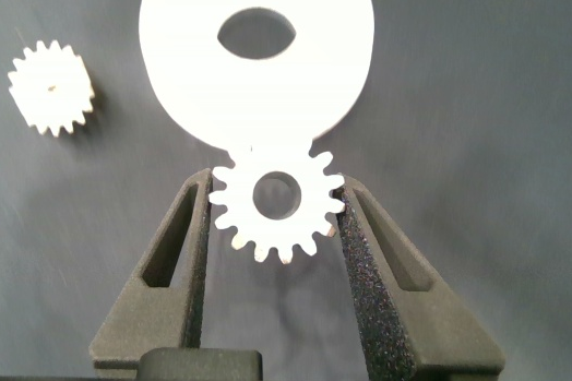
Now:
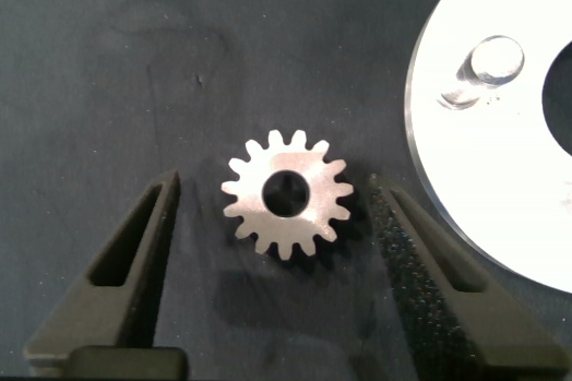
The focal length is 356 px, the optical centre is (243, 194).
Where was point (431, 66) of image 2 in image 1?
[155, 32]
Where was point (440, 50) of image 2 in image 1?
[159, 24]
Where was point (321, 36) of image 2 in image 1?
[99, 22]
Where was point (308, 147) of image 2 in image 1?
[90, 85]
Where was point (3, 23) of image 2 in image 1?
out of view
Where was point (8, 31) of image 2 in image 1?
out of view
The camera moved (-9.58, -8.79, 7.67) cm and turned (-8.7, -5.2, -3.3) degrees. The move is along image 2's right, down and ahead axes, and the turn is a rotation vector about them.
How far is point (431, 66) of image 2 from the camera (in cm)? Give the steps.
Match in image 1: (155, 32)
Lens distortion: small
With the camera's turn undone = (155, 32) rotated by (8.7, 5.2, 3.3) degrees = (194, -39)
Parallax in x = 194 − 431 = -237 px
Pixels from centre = 194 − 243 = -49 px
Depth = (focal length × move right − pixels from centre × move ahead) ÷ parallax = (356 × (-9.58) − (-49) × 7.67) ÷ (-237) = (-3410.48 − (-375.83)) ÷ (-237) = -3034.65 ÷ (-237) = 12.8 cm
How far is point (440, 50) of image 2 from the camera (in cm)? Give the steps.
Match in image 1: (159, 24)
Lens distortion: small
With the camera's turn undone = (159, 24) rotated by (8.7, 5.2, 3.3) degrees = (199, -49)
Parallax in x = 199 − 440 = -241 px
Pixels from centre = 199 − 243 = -44 px
Depth = (focal length × move right − pixels from centre × move ahead) ÷ parallax = (356 × (-9.58) − (-44) × 7.67) ÷ (-241) = (-3410.48 − (-337.48)) ÷ (-241) = -3073 ÷ (-241) = 12.8 cm
